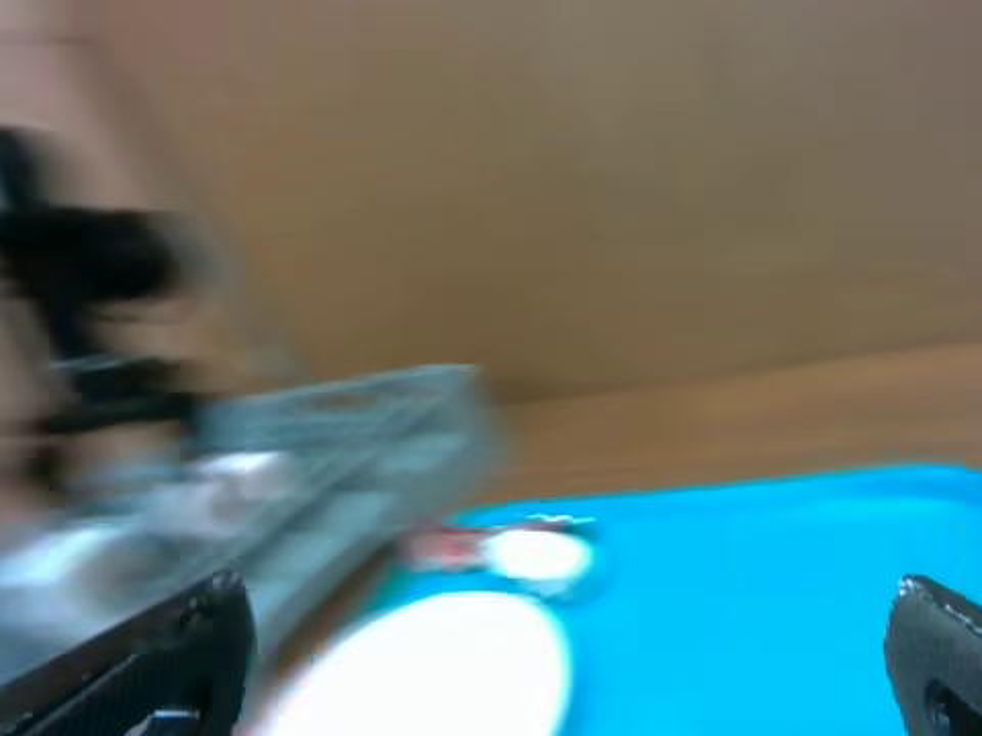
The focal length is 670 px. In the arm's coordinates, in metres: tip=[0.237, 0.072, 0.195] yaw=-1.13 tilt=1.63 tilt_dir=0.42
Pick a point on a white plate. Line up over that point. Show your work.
White plate: pixel (453, 667)
Where the gripper would land: below the picture
Error right in the picture ≈ -0.143 m
Error up in the picture ≈ 0.224 m
Picture right, in the arm's axes = (cos(yaw), sin(yaw)) = (cos(-1.13), sin(-1.13)) = (0.427, -0.904)
Picture up, in the arm's axes = (-sin(yaw), cos(yaw)) = (0.904, 0.427)
Move = error right × picture right + error up × picture up = -0.143 × (0.427, -0.904) + 0.224 × (0.904, 0.427) = (0.141, 0.225) m
New position = tip + move = (0.237, 0.072) + (0.141, 0.225) = (0.378, 0.297) m
Distance to move = √(0.141² + 0.225²) = 0.266 m
Already lined up (within 0.02 m)? 0.266 ≥ 0.02, so no
